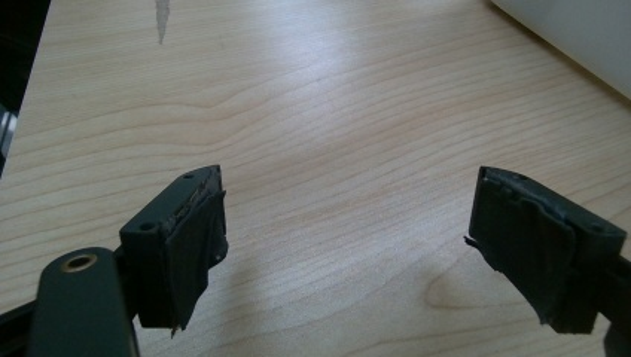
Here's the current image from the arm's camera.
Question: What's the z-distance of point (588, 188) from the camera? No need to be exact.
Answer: 13 centimeters

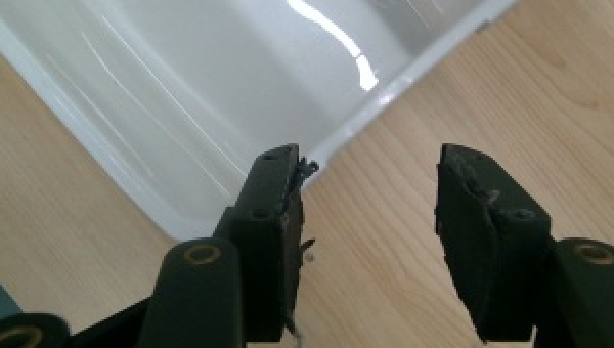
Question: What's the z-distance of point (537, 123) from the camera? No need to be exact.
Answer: 27 centimeters

